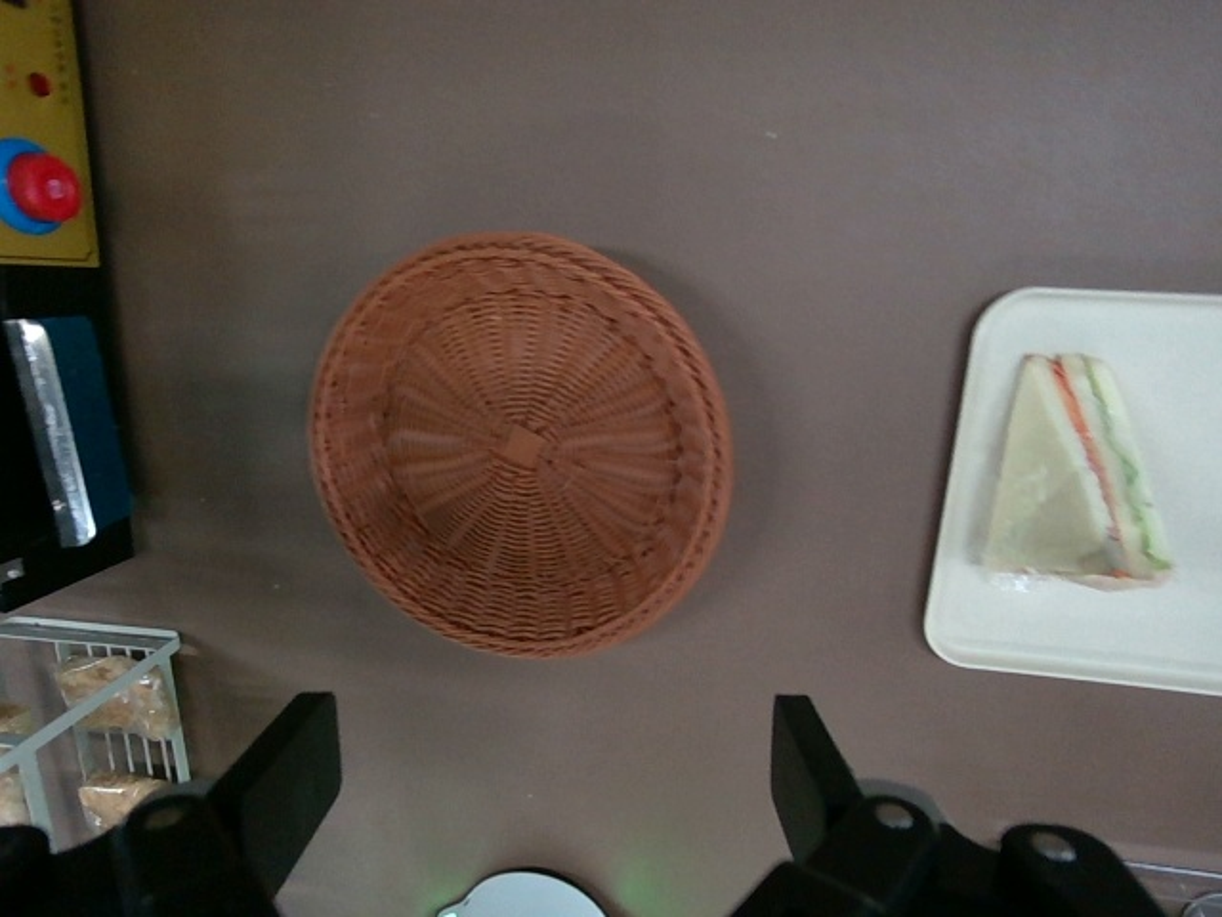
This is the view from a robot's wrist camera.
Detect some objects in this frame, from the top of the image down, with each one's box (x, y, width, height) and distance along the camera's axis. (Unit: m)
red emergency stop button: [8, 153, 74, 71]; 0.471 m
brown wicker basket: [311, 233, 420, 424]; 0.533 m
white tray: [924, 288, 298, 407]; 0.459 m
wrapped sandwich: [983, 353, 189, 235]; 0.488 m
white wire basket: [0, 615, 191, 233]; 0.688 m
packaged bread: [57, 655, 122, 84]; 0.628 m
packaged bread: [78, 772, 92, 59]; 0.661 m

